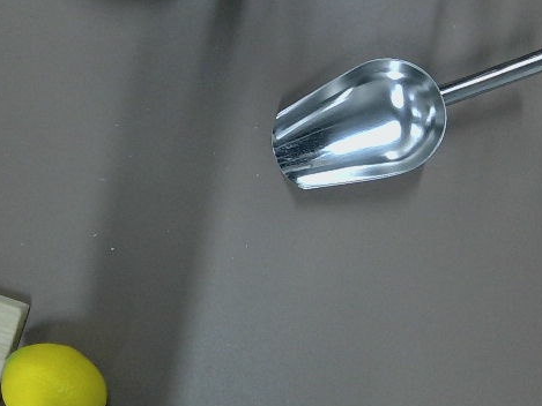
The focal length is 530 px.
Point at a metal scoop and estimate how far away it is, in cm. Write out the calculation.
Position in the image: (371, 123)
Opposite edges: (404, 61), (424, 161)
Apparent size = sqrt((424 - 404)^2 + (161 - 61)^2) = 102 px
Actual size: about 8.5 cm
Distance = focal length * actual size / apparent size = 530 * 8.5 / 102 = 44.2 cm
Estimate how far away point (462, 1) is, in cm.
49.0
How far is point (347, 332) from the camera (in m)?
0.47
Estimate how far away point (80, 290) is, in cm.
46.7
